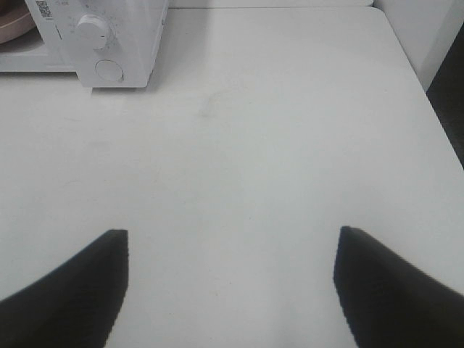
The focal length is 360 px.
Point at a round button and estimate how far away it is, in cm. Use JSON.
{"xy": [109, 69], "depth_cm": 46.5}
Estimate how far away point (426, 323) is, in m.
0.071
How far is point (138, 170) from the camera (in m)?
0.425
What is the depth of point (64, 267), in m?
0.090
